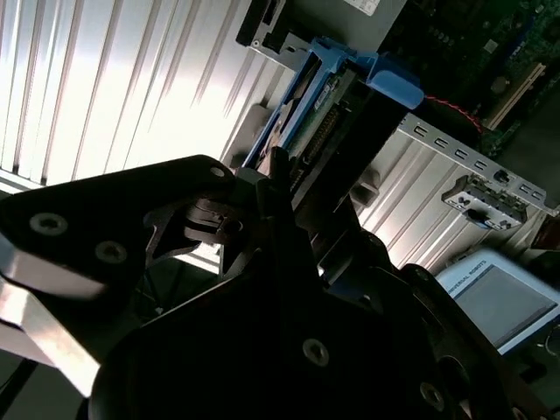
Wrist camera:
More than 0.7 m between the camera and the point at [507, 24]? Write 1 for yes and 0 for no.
0

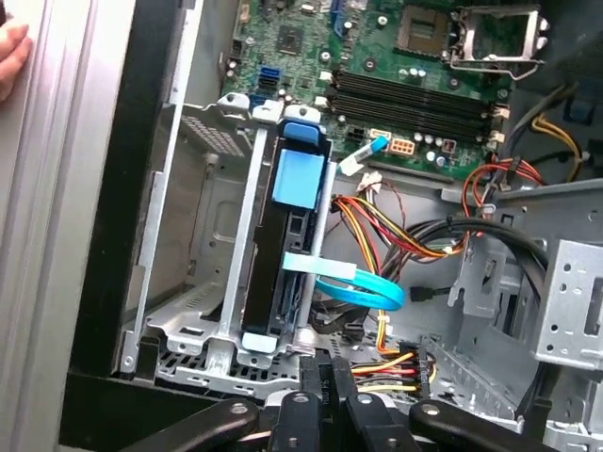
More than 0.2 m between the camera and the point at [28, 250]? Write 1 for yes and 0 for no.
1

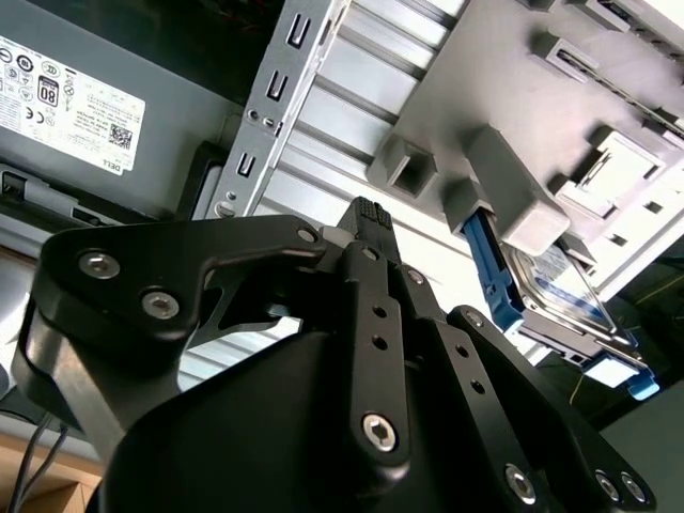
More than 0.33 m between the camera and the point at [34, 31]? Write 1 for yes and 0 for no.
0

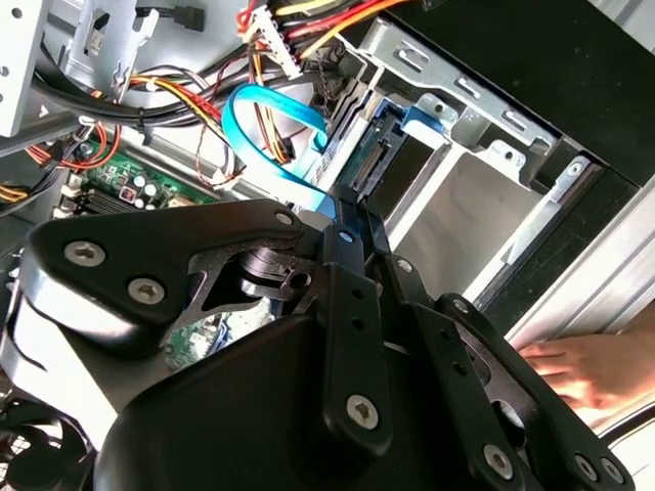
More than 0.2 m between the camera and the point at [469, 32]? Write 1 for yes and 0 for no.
0

